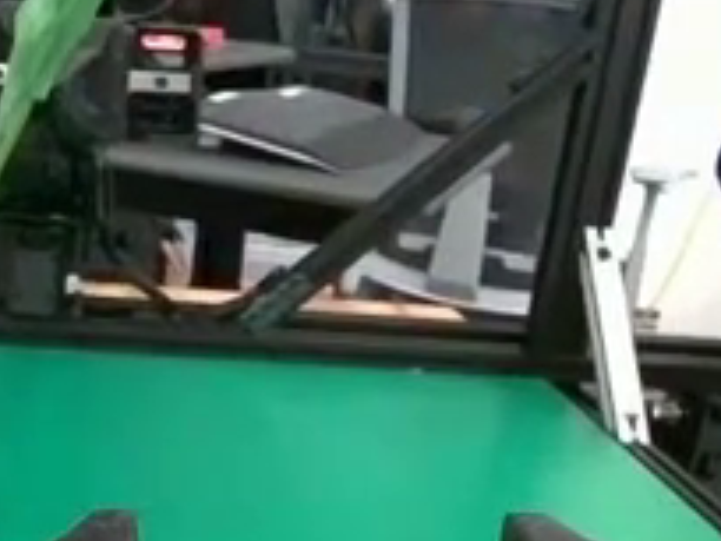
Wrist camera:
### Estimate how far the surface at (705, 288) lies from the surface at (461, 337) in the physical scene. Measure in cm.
266.3 centimetres

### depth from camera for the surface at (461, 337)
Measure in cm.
84.8 centimetres

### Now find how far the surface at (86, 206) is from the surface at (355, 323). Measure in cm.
21.5 centimetres

